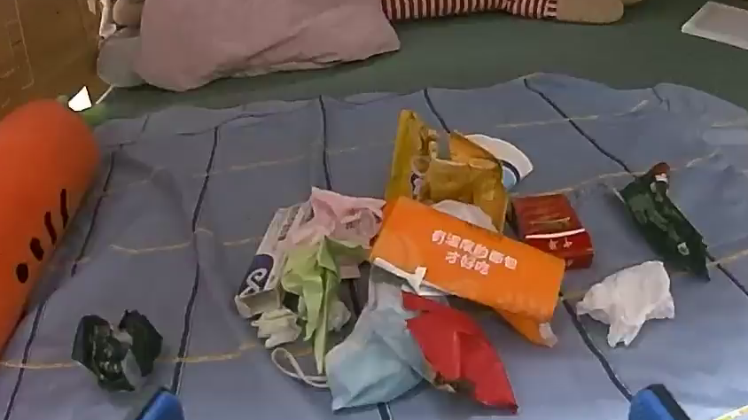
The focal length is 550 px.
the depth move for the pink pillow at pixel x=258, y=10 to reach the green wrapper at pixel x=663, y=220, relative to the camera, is closer
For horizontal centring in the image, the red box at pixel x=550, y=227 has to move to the left.
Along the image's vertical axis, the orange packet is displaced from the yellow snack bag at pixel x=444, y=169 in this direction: down.
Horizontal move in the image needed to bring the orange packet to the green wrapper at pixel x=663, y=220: right.
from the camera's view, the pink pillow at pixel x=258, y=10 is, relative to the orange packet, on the left.
